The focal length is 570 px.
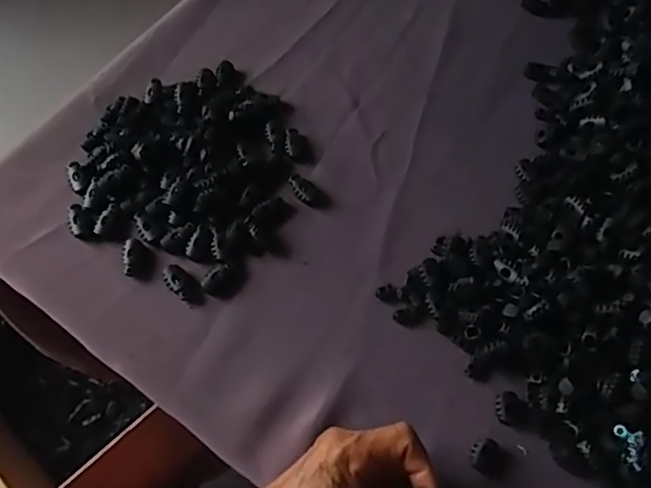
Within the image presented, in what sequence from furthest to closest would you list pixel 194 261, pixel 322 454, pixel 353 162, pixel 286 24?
1. pixel 286 24
2. pixel 353 162
3. pixel 194 261
4. pixel 322 454

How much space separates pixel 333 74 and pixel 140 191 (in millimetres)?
202

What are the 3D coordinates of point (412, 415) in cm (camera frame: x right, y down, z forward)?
(6.1, 12.0, 40.0)

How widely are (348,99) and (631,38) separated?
0.259 metres

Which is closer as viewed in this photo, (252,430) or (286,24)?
(252,430)

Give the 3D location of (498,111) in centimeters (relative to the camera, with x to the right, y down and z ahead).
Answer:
(15.3, -11.7, 50.8)

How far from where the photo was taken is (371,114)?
50.2 cm

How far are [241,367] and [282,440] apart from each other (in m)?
0.058

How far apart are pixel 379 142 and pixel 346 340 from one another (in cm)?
17.7

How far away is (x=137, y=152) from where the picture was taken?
17.79 inches

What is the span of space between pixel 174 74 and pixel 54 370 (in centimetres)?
57.8

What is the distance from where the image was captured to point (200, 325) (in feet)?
1.369

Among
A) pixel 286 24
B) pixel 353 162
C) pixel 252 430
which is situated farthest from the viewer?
pixel 286 24

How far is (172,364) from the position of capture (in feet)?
1.313

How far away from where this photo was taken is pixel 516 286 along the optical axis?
1.373 feet

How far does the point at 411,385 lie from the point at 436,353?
0.030 metres

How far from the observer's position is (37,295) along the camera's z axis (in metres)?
0.415

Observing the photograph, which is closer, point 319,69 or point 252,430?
point 252,430

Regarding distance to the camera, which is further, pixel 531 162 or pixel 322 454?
pixel 531 162

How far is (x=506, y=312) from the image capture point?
41.2 cm

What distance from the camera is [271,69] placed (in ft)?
1.698

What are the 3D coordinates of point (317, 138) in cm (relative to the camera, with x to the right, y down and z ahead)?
(-0.7, -9.0, 48.6)

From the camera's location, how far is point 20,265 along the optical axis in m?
0.424
